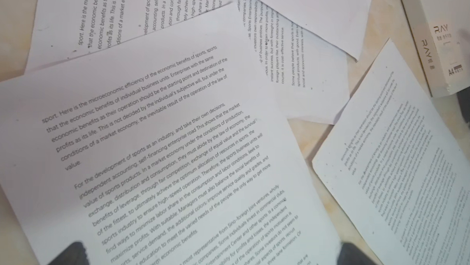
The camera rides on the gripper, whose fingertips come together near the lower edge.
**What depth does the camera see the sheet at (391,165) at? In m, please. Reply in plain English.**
From the viewpoint of this photo, the sheet at (391,165) is 0.297 metres away.

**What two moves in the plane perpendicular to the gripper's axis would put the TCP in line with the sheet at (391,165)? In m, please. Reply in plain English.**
In the end effector's frame, pointing the fingers straight at the sheet at (391,165) calls for a shift of 0.209 metres right and 0.100 metres down.

